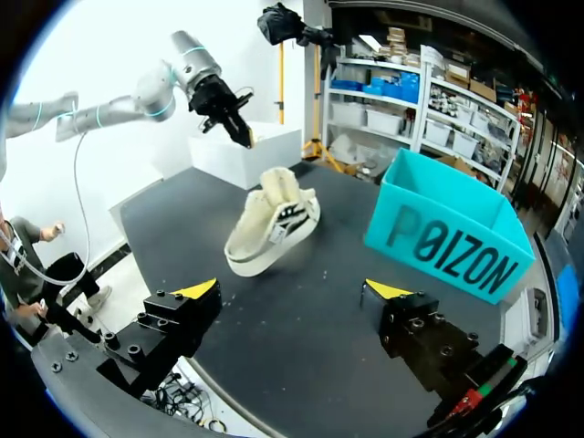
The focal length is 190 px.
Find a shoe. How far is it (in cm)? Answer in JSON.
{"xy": [280, 216], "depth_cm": 35.3}
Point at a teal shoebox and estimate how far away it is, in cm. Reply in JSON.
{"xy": [439, 221], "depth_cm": 26.4}
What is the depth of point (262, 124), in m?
0.775
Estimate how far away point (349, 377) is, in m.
0.193
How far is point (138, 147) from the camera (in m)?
1.054
